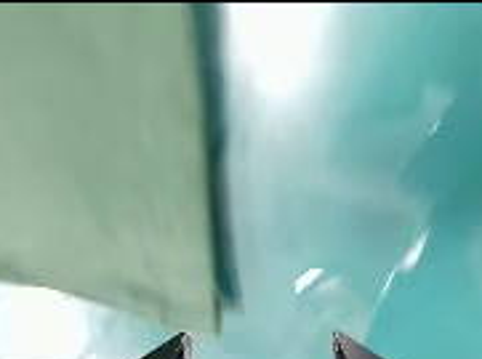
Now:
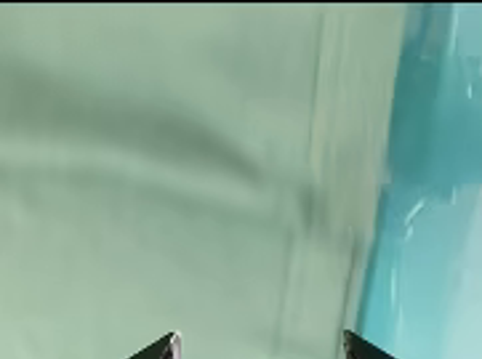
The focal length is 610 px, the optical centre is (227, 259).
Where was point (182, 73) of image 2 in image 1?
out of view
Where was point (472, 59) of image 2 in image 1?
out of view
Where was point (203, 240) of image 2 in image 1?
out of view
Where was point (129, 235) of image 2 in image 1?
out of view
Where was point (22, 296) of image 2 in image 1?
out of view
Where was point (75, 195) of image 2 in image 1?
out of view
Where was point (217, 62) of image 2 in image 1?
out of view
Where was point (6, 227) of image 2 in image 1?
out of view
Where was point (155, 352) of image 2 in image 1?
on the gripper
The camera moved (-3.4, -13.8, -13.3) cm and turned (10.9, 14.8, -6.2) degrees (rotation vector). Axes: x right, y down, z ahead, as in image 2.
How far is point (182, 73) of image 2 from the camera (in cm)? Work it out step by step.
Same point in image 1: out of view, so can't triangulate
Depth by eye: about 20.5 cm
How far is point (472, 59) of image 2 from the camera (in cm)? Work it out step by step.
Same point in image 1: out of view, so can't triangulate
Depth by eye: about 18.6 cm
